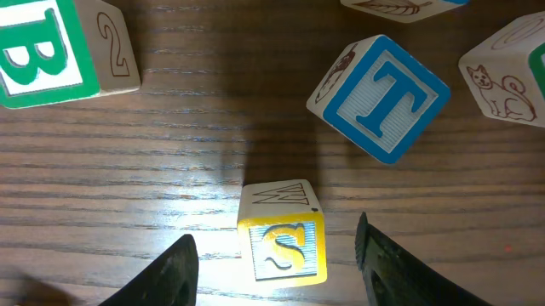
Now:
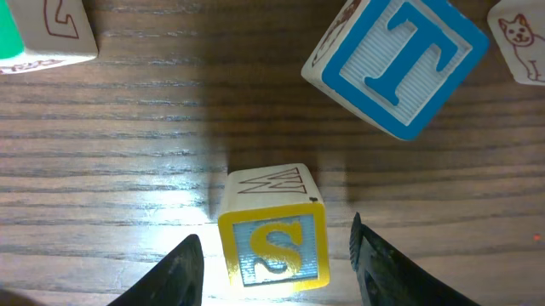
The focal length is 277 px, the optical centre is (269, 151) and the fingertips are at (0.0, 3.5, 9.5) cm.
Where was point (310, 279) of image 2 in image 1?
[310, 276]
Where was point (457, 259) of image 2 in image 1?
[439, 266]
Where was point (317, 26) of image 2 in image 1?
[319, 68]
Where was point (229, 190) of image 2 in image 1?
[245, 201]
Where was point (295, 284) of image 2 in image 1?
[298, 280]
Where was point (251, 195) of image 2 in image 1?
[263, 205]
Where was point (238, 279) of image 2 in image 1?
[251, 274]
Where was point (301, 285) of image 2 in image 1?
[303, 280]
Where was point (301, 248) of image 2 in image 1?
[303, 250]
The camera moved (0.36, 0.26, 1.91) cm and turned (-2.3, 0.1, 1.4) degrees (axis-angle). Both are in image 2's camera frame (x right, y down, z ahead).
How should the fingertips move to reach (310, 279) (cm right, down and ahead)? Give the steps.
In image 1: (310, 276)
Lens distortion: small
With the camera's turn undone = (310, 276) rotated by (2.3, -0.1, -1.4) degrees = (312, 262)
Parallax in y = 262 − 279 = -17 px
Pixels from centre = 262 − 151 = 111 px
Depth = (focal length × move down − pixels from centre × move ahead) ÷ parallax = (277 × 0.26 − 111 × 1.91) ÷ (-17) = (72.02 − 212.01) ÷ (-17) = -139.99 ÷ (-17) = 8.2 cm
Right of the camera = (x − centre x) × depth ÷ focal length = (310 − 269) × 8.2 ÷ 277 = 1.2 cm
Down from the camera = (y − centre y) × depth ÷ focal length = (279 − 151) × 8.2 ÷ 277 = 3.8 cm
Offset = (right, down, depth) − fingertips = (1.2, 3.8, 8.2) − (0.0, 3.5, 9.5) = (1.2, 0.3, -1.3) cm
Between the fingers? yes
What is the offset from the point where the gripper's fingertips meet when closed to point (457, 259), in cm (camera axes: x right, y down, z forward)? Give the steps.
In image 1: (439, 266)
Lens distortion: small
With the camera's turn undone = (439, 266) rotated by (2.3, -0.1, -1.4) degrees = (438, 249)
Parallax in x = 438 − 457 = -19 px
Pixels from centre = 438 − 269 = 169 px
Depth = (focal length × move right − pixels from centre × move ahead) ÷ parallax = (277 × 0.36 − 169 × 1.91) ÷ (-19) = (99.72 − 322.79) ÷ (-19) = -223.07 ÷ (-19) = 11.7 cm
Right of the camera = (x − centre x) × depth ÷ focal length = (457 − 269) × 11.7 ÷ 277 = 7.9 cm
Down from the camera = (y − centre y) × depth ÷ focal length = (259 − 151) × 11.7 ÷ 277 = 4.6 cm
Offset = (right, down, depth) − fingertips = (7.9, 4.6, 11.7) − (0.0, 3.5, 9.5) = (7.9, 1.1, 2.2) cm
Between the fingers? no
